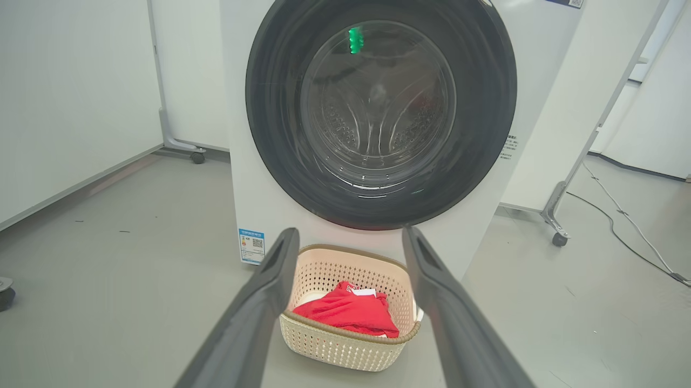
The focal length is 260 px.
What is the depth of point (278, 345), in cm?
52.1
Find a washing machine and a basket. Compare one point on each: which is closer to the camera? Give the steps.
Washing machine: pixel (387, 90), depth ≈ 50.3 cm
Basket: pixel (332, 264), depth ≈ 64.1 cm
Depths: 50.3 < 64.1
Closer to the camera: washing machine
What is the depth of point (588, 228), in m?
1.25
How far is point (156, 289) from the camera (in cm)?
60.5
